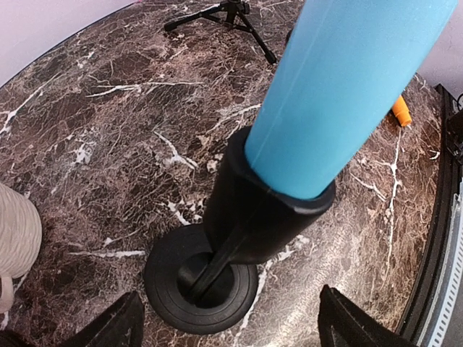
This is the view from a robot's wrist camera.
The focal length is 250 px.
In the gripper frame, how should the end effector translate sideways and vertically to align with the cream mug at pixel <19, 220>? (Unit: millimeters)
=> left 202, down 27
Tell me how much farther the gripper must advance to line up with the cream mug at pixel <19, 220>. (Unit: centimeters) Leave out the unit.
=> 8.3
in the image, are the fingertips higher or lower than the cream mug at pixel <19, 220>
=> lower
